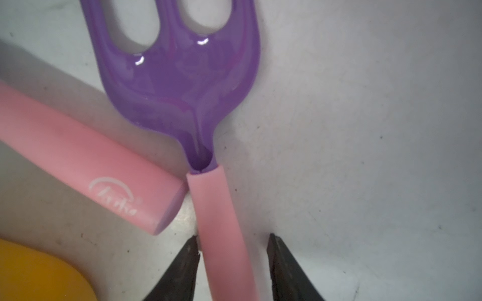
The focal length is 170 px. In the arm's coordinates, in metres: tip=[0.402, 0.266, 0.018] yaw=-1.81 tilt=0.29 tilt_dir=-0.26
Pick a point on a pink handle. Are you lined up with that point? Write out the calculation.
Pink handle: pixel (219, 221)
Spot straight below the gripper: (236, 246)
Error right in the image ≈ -0.008 m
Error up in the image ≈ 0.025 m
Image right, in the arm's axes = (cos(yaw), sin(yaw)) = (cos(-1.81), sin(-1.81)) = (-0.237, -0.972)
Image up, in the arm's axes = (-sin(yaw), cos(yaw)) = (0.972, -0.237)
Move = error right · image right + error up · image up = -0.008 · (-0.237, -0.972) + 0.025 · (0.972, -0.237) = (0.026, 0.002) m
Target = tip + move = (0.402, 0.266) + (0.026, 0.002) = (0.428, 0.268) m
Distance to move = √(0.026² + 0.002²) = 0.026 m
Lined up (within 0.02 m)? 0.026 ≥ 0.02, so no
